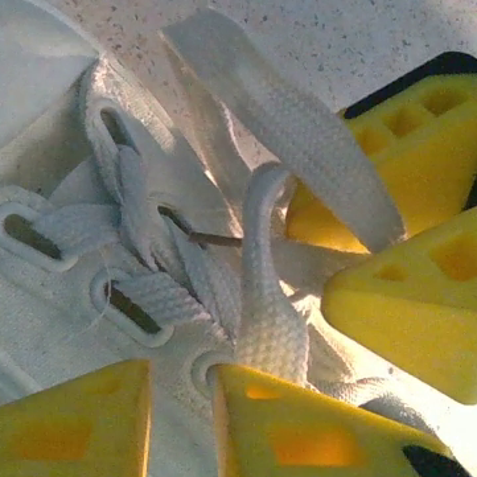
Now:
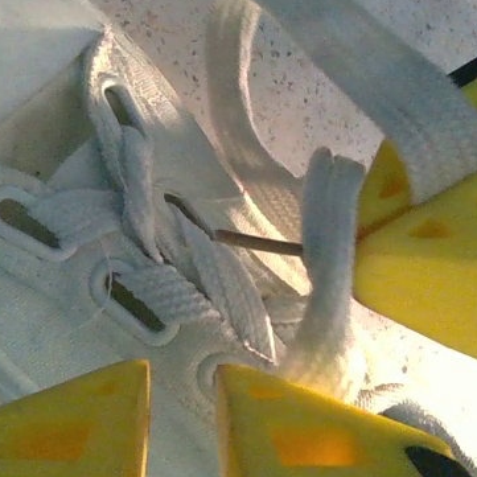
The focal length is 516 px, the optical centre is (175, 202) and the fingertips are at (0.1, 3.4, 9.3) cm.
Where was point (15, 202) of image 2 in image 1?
[20, 218]
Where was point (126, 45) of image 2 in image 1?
[119, 70]
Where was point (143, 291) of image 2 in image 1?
[139, 296]
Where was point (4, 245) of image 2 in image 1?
[10, 257]
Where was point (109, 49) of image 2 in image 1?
[103, 74]
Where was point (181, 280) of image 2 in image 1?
[175, 286]
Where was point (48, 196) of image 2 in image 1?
[50, 211]
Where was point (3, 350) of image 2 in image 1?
[9, 356]
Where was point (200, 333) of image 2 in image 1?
[192, 334]
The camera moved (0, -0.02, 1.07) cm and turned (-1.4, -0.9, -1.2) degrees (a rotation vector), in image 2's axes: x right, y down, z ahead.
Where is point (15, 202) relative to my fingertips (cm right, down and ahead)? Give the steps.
Same point in image 1: (20, 218)
Lens distortion: small
Corrected for the turn = (20, 218) rotated by (1.4, 0.9, 1.2) degrees = (29, 202)
Disparity in x = 29 - 15 = 14 px
Pixels from centre = 29 - 175 = -146 px
Depth = (focal length × move right - pixels from centre × move ahead) / disparity = (516 × 0 - (-146) × 1.07) / 14 = (0 - (-156.22)) / 14 = 156.22 / 14 = 11.2 cm
Right of the camera = (x - centre x) × depth / focal length = (15 - 175) × 11.2 / 516 = -3.5 cm
Down from the camera = (y - centre y) × depth / focal length = (202 - 202) × 11.2 / 516 = 0.0 cm
From the fingertips = (right, down, depth) - fingertips = (-3.5, 0.0, 11.2) - (0.1, 3.4, 9.3) = (-3.6, -3.4, 1.9) cm
Would the fingertips close on that exact spot? no
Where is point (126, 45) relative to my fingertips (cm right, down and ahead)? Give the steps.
Same point in image 1: (119, 70)
Lens distortion: small
Corrected for the turn = (119, 70) rotated by (1.4, 0.9, 1.2) degrees = (130, 56)
Disparity in y = 56 - 45 = 11 px
Pixels from centre = 56 - 202 = -146 px
Depth = (focal length × move down - pixels from centre × move ahead) / disparity = (516 × (-0.02) - (-146) × 1.07) / 11 = (-10.32 - (-156.22)) / 11 = 145.9 / 11 = 13.3 cm
Right of the camera = (x - centre x) × depth / focal length = (126 - 175) × 13.3 / 516 = -1.3 cm
Down from the camera = (y - centre y) × depth / focal length = (45 - 202) × 13.3 / 516 = -4.0 cm
From the fingertips = (right, down, depth) - fingertips = (-1.3, -4.0, 13.3) - (0.1, 3.4, 9.3) = (-1.4, -7.4, 4.0) cm
Would the fingertips close on that exact spot? no
